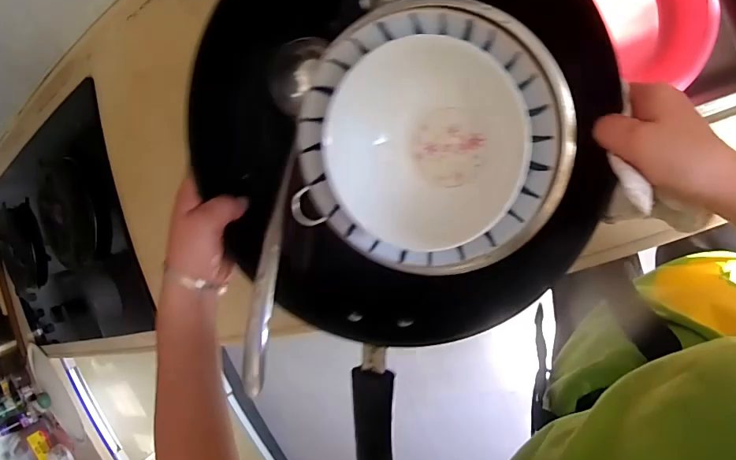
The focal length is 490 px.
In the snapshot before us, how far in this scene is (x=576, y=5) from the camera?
26.3cm

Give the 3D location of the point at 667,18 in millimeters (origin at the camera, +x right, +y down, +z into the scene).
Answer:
(384, -276, 502)

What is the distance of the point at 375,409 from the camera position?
14.08 inches

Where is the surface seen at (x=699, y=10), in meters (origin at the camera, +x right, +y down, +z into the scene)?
(0.397, -0.265, 0.448)

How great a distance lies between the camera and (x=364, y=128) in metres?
0.306

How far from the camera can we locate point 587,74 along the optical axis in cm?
27.7

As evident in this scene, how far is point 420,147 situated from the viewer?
1.073 feet

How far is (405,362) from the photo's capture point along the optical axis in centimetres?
139.3

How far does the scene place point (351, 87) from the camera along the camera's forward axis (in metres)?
0.290

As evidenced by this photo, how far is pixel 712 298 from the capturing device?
1.194ft

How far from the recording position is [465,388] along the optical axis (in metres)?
1.330
